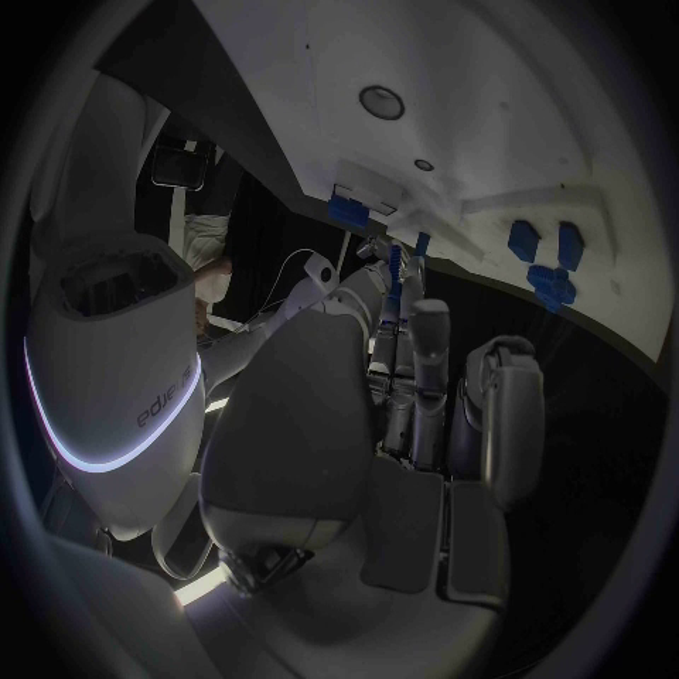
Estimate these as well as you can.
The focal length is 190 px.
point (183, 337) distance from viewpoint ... 19.9 cm
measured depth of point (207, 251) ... 105.4 cm
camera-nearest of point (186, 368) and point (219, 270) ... point (186, 368)
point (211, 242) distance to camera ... 104.1 cm
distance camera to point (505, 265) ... 18.8 cm
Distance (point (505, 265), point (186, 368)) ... 44.3 cm
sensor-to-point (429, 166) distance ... 9.4 cm
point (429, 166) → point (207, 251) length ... 142.0 cm
